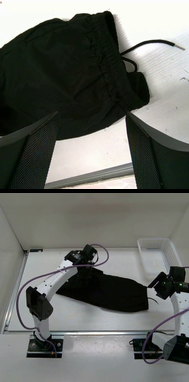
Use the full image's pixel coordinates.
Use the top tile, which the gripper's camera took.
### Now find how far the trousers at (51, 78) is from the spot at (69, 169). I need it in inches. Tell me briefly.
Close to 11.9in.

### 18in: is the black drawstring at (150, 41) farther than that from the camera? Answer yes or no.
No

### The trousers at (51, 78) nearer to the lens than the waistband at (108, 67)? Answer yes or no.
No

### What's the distance to the spot at (69, 169) from the camera position (inches)? Tell me briefly.
Estimated at 18.3in.

### What depth would a depth sensor at the camera report for the spot at (120, 182) (inches)? Tell me briefly.
Roughly 15.4in from the viewpoint.

### Pick the nearer of the spot at (71, 142) and the spot at (37, 103). Tell me briefly.
Should be the spot at (37, 103).

